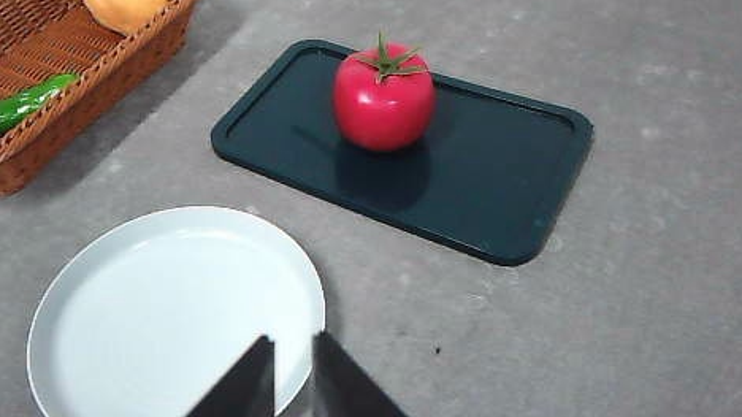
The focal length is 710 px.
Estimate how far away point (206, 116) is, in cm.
60.1
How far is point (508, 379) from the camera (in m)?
0.420
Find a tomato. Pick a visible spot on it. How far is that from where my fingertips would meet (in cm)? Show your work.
Where the fingertips would meet: at (295, 358), depth ≈ 12.3 cm
Tomato: at (384, 99), depth ≈ 50.3 cm
Ahead = object depth − fingertip depth = 50.3 − 12.3 = 38.0 cm
Right of the fingertips ≈ 6.6 cm
Down from the fingertips ≈ -9.1 cm
Distance = √(ahead² + right² + down²) = √(38.0² + 6.6² + (-9.1)²) = 39.6 cm
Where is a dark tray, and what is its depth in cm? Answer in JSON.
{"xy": [500, 173], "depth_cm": 52.4}
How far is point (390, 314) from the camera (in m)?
0.456
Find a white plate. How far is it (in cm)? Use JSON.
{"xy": [111, 340], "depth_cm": 45.5}
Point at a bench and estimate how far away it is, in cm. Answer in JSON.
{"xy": [658, 348], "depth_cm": 42.6}
